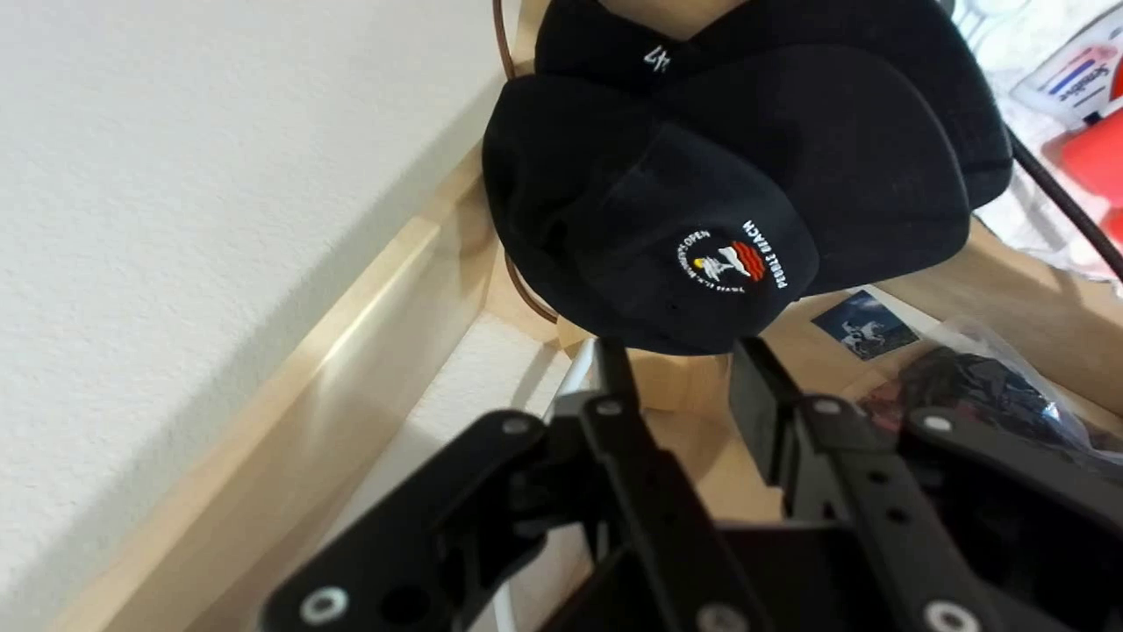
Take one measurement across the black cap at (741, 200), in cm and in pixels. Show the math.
Physical size ≈ 24.5 cm
Opposite edges: (496, 228), (959, 177)
Size in the image = √((959 − 496)² + (228 − 177)²) = 466 px
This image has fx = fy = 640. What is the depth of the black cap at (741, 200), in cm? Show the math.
Distance = focal length × physical size ÷ size in the image = 640 × 24.5 ÷ 466 = 33.6 cm
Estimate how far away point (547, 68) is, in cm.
35.3
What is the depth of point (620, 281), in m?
0.373
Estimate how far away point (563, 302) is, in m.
0.412
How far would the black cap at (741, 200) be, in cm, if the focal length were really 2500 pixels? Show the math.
Distance = focal length × physical size ÷ size in the image = 2500 × 24.5 ÷ 466 = 131.4 cm
